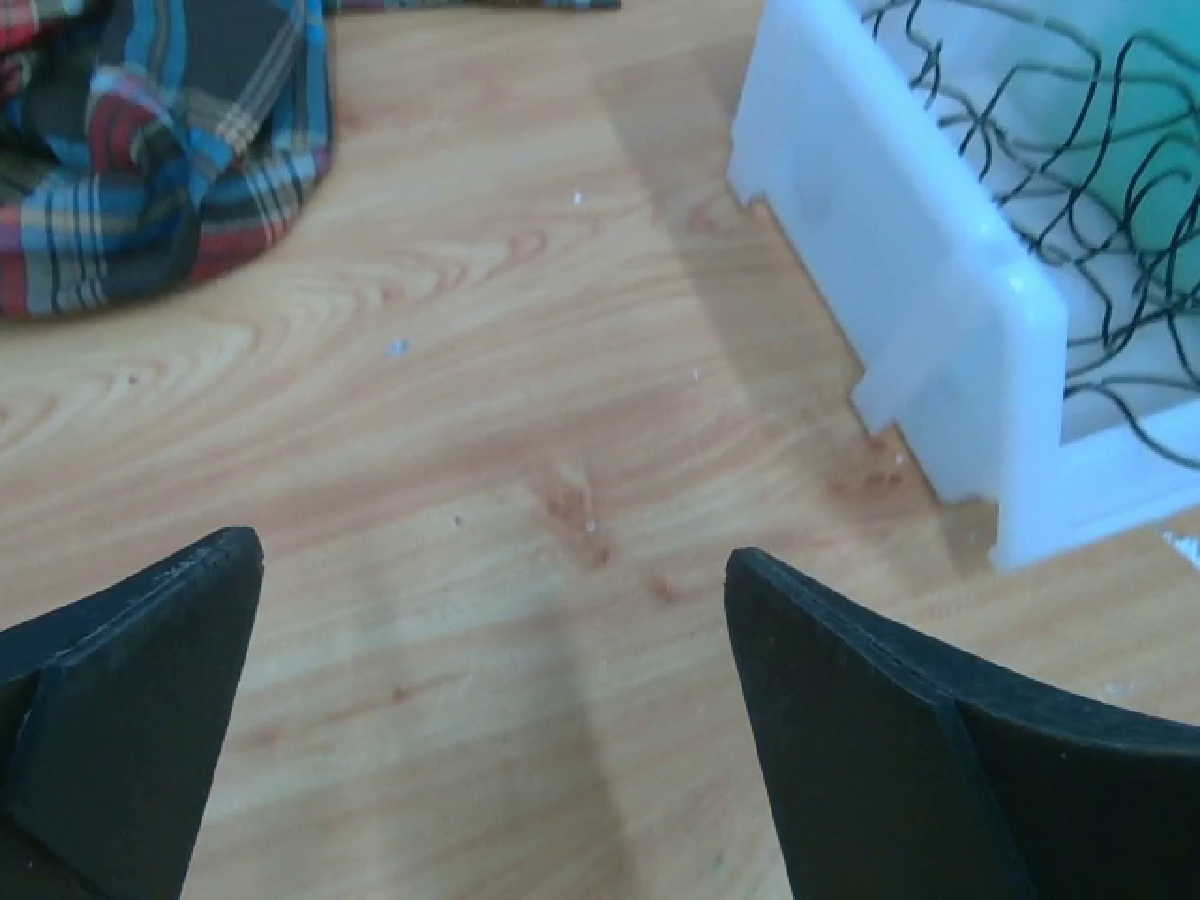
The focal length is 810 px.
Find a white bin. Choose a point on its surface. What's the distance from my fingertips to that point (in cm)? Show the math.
Where the fingertips would meet: pixel (492, 559), depth ~ 14.9 cm
White bin: pixel (947, 304), depth ~ 18.3 cm
Ahead = object depth - fingertip depth = 18.3 - 14.9 = 3.4 cm
Right of the fingertips ~ 10.3 cm
Down from the fingertips ~ -5.3 cm
Straight-line distance = sqrt(ahead**2 + right**2 + down**2) = sqrt(3.4**2 + 10.3**2 + (-5.3)**2) = 12.1 cm
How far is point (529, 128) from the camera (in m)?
0.293
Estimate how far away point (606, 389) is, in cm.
24.8
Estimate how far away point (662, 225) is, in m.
0.272
